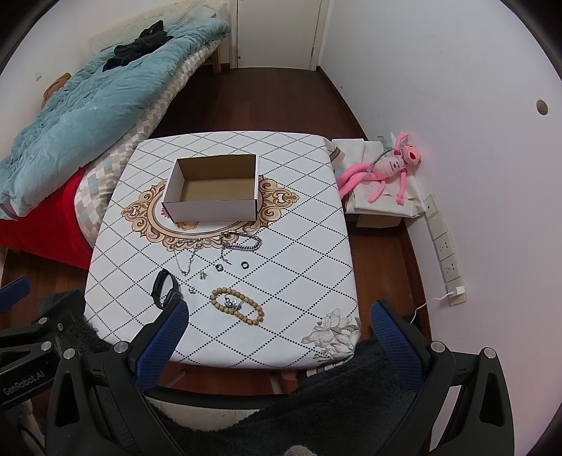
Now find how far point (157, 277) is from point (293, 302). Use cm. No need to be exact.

25 centimeters

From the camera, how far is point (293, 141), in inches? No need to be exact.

22 inches

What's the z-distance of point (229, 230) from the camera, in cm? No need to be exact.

41 centimeters

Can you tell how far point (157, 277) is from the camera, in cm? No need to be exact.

35 centimeters

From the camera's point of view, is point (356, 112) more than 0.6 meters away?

yep

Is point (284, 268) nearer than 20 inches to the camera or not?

yep

